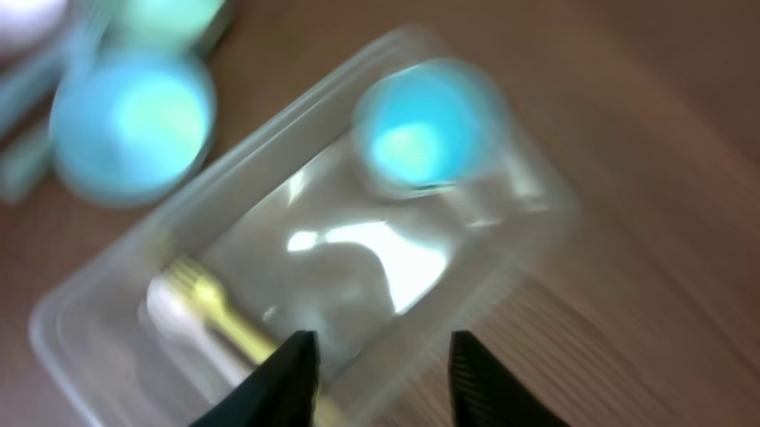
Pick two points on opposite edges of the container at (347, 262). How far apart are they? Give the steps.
True size ≈ 27.4 cm
Edges: (215, 162), (398, 393)
Size in pixels = √((398 - 215)² + (393 - 162)²) = 295 px
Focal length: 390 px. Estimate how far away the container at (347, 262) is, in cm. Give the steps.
Depth = focal length × true size / size in pixels = 390 × 27.4 / 295 = 36.2 cm
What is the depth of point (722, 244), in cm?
39.8
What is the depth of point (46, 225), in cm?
34.4
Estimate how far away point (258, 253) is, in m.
0.356
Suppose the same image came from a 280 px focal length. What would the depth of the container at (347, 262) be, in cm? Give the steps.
Depth = focal length × true size / size in pixels = 280 × 27.4 / 295 = 26.0 cm
